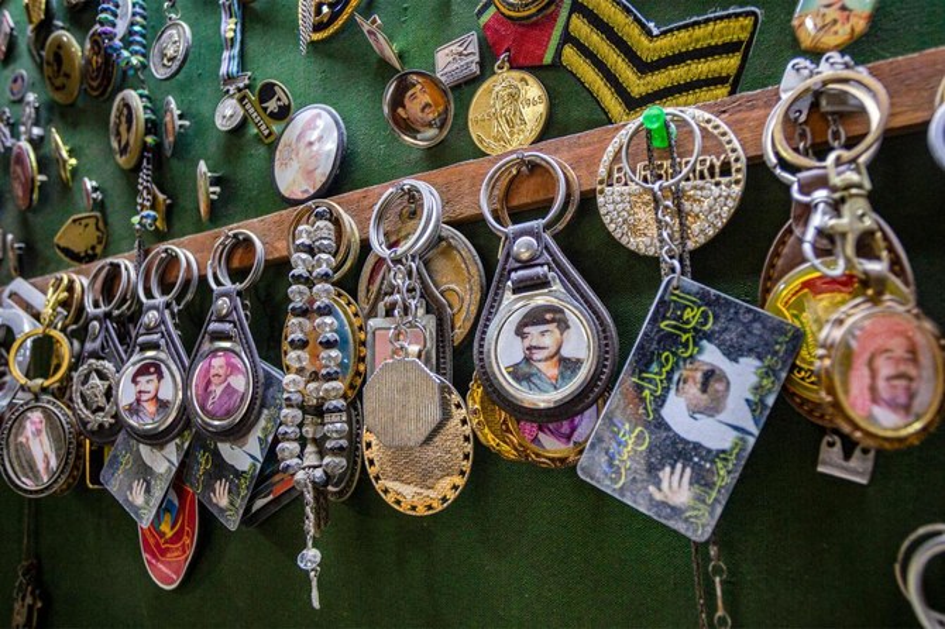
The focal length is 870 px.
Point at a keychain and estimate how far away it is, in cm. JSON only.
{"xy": [412, 374], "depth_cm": 26.8}
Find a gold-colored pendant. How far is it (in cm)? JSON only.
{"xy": [811, 318], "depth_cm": 22.5}
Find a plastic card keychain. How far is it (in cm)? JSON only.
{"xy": [687, 365], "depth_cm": 23.4}
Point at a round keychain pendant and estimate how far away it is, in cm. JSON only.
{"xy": [696, 186], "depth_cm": 24.8}
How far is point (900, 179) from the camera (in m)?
0.231
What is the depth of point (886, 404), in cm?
20.1
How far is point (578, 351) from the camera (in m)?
0.252
